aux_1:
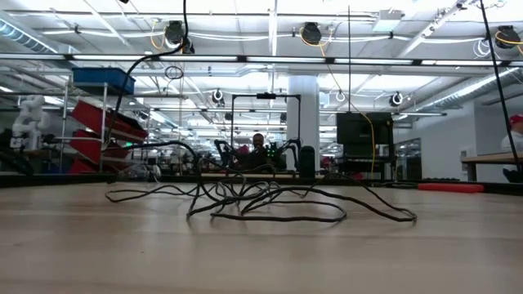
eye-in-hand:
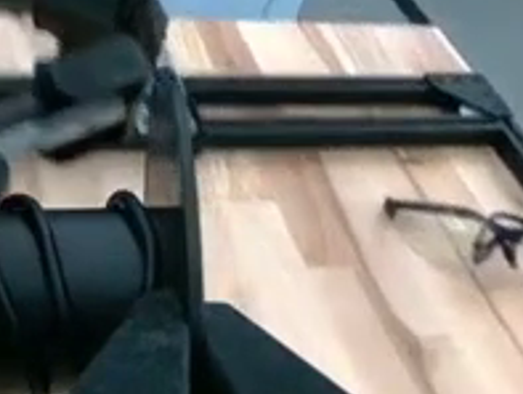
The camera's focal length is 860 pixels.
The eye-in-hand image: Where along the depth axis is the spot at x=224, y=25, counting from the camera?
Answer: 82.3 centimetres
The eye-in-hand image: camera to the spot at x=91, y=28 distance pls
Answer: 55.6 centimetres
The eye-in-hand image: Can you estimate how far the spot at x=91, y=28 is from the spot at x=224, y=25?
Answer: 28.2 centimetres
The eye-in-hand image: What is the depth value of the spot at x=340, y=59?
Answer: 83.1 centimetres
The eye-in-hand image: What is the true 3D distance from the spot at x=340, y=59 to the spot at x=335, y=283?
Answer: 28.5 centimetres
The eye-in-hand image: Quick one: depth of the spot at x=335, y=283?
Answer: 62.0 centimetres
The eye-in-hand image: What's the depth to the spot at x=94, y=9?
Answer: 54.9 centimetres
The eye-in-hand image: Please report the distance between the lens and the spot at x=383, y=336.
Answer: 59.8 centimetres
